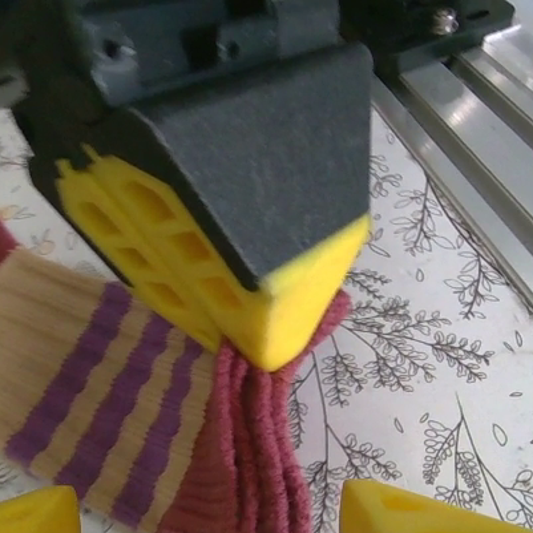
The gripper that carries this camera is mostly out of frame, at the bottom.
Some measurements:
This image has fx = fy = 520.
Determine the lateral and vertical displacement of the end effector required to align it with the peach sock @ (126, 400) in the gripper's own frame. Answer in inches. left by 1.0 inches; down by 1.0 inches
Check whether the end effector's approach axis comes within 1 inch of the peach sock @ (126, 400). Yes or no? no
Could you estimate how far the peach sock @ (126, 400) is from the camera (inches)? approx. 6.7 inches
